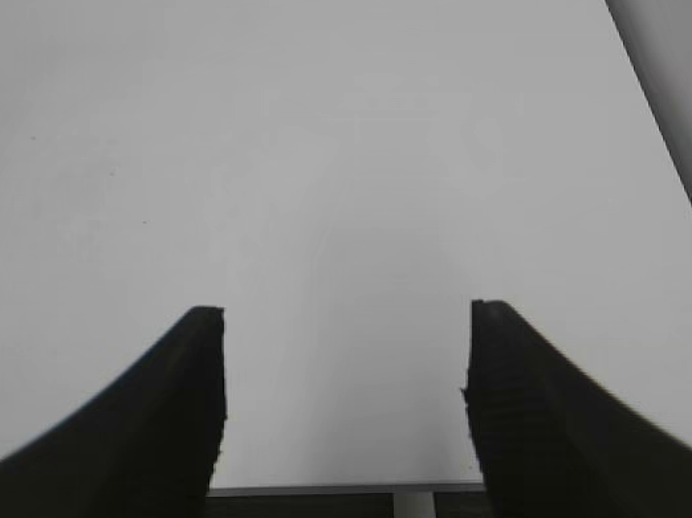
[request] Taking depth into account, what's the distance between the surface at x=639, y=484 and the surface at x=373, y=206 (centimeters)? Reply in plain English.
[reply] The straight-line distance between the surface at x=639, y=484 and the surface at x=373, y=206 is 38.4 cm.
[request] Taking depth into account, what's the distance between the surface at x=89, y=5 and the surface at x=373, y=415 (centimeters)? Reply in plain English.
[reply] The straight-line distance between the surface at x=89, y=5 and the surface at x=373, y=415 is 41.4 cm.
[request] Taking depth into account, what's the distance between the surface at x=195, y=396 and the surface at x=503, y=209 (centimeters)? Reply in plain English.
[reply] The straight-line distance between the surface at x=195, y=396 and the surface at x=503, y=209 is 38.0 cm.
[request] Can you tell if the surface at x=373, y=206 is closer to the camera than the surface at x=373, y=415? (Y/N)
[reply] N
[request] From where this photo was taken, how far away is the surface at x=639, y=484 (centimeters)? Reply in plain English.
[reply] From where the picture was taken, the surface at x=639, y=484 is about 6.8 cm away.
[request] distance camera the surface at x=195, y=396
In centimeters, please. Reply in plain English.
[reply] Looking through the camera, the surface at x=195, y=396 is about 10.0 cm away.
[request] From where this photo was taken, how far away is the surface at x=503, y=209 (centimeters)? Reply in plain English.
[reply] The surface at x=503, y=209 appears at a camera distance of 45.2 cm.
